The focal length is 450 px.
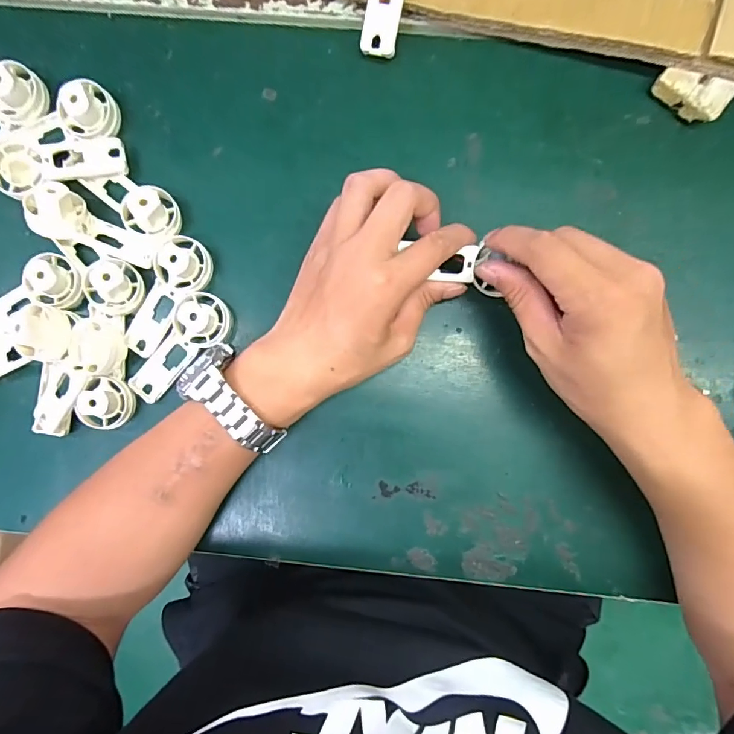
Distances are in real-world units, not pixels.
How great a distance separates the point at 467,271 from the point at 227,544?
267mm

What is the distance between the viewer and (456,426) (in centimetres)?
34.3

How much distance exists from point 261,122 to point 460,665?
1.387ft

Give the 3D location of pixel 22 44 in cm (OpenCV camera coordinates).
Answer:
(-26.1, -24.1, 35.4)

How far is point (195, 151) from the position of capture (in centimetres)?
34.7

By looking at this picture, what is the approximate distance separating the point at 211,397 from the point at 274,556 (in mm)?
143

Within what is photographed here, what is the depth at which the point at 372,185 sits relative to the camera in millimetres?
282

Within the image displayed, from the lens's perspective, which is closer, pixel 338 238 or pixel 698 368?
pixel 338 238

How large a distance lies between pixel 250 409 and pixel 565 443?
230mm

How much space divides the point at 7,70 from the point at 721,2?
0.483 metres

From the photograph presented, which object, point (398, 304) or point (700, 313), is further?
point (700, 313)

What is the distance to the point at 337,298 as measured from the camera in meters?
0.280

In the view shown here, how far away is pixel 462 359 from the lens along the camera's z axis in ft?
1.129

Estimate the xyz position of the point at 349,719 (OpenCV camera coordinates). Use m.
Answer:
(-0.010, 0.205, 0.243)

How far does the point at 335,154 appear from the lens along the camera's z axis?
35.1cm

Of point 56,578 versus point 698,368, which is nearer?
point 56,578

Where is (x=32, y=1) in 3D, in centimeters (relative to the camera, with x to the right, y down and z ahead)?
(-25.3, -27.3, 35.8)

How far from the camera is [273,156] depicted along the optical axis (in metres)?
0.351

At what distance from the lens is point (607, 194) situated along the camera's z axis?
0.350 metres

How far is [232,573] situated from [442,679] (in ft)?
0.955

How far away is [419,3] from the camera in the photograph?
0.343 metres
